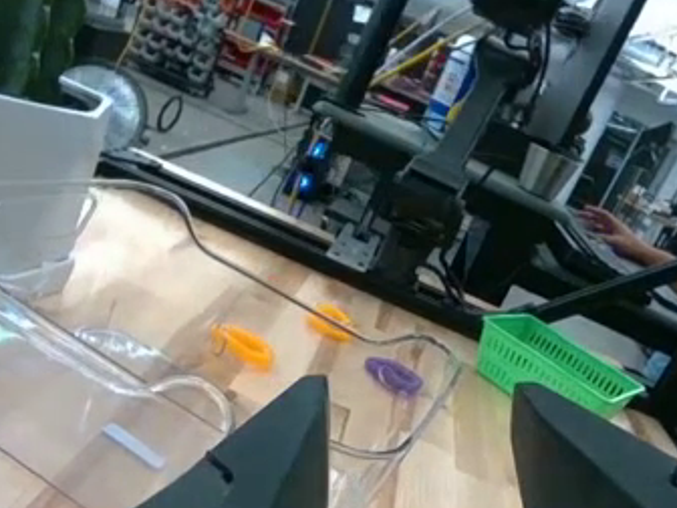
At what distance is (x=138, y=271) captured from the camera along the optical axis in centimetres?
48.0

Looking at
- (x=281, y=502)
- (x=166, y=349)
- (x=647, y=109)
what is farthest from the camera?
(x=647, y=109)

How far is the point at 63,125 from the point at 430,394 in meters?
0.318

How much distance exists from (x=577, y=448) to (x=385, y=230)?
641 millimetres

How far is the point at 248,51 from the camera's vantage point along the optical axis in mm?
3864

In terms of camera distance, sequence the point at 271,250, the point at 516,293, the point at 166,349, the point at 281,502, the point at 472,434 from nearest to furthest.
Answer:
the point at 281,502 → the point at 166,349 → the point at 472,434 → the point at 271,250 → the point at 516,293

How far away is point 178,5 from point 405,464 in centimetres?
381.6

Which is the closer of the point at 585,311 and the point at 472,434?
the point at 472,434

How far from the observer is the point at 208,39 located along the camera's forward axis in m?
3.795

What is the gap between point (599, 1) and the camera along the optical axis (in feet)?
3.346

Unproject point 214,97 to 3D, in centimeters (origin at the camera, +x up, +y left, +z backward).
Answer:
(90.7, 71.9, -391.4)

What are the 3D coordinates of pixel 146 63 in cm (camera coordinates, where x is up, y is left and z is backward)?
(107.2, 108.4, -381.0)

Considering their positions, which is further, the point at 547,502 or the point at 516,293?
the point at 516,293

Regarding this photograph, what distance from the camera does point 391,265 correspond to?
2.334 ft

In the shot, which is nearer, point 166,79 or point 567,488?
point 567,488

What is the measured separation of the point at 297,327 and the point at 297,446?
43.3cm

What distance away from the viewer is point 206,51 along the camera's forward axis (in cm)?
381.1

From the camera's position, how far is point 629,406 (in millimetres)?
734

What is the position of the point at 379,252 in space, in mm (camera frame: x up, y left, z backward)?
(0, -46, -716)

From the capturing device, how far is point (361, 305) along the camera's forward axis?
648mm

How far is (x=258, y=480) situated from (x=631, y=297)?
0.855 meters

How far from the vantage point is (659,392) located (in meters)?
0.740

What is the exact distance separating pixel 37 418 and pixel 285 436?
0.257 m
